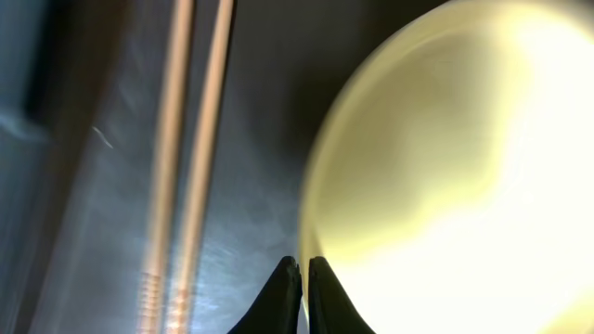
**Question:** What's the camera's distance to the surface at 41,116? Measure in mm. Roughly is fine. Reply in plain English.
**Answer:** From the viewpoint of this photo, the surface at 41,116 is 125 millimetres away.

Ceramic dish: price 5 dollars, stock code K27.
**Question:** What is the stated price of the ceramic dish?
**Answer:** The stated price of the ceramic dish is 5 dollars.

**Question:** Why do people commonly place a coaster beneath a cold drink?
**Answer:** A coaster protects the table from moisture that forms on the outside of the glass.

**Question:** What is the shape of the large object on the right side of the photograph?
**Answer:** The object has a smooth, rounded outline.

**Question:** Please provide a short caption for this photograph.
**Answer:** A pale yellow plate lies beside two slender brown sticks on a dark surface.

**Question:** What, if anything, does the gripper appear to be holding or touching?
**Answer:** The rim of a plate

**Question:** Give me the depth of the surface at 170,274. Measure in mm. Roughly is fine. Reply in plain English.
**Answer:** Along the camera's viewing axis, the surface at 170,274 is 156 millimetres out.

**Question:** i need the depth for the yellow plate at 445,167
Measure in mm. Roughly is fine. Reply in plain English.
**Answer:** The distance from the camera to the yellow plate at 445,167 is 161 millimetres.

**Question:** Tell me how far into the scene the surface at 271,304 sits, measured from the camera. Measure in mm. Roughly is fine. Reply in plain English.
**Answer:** The surface at 271,304 lies at roughly 66 millimetres from the camera.

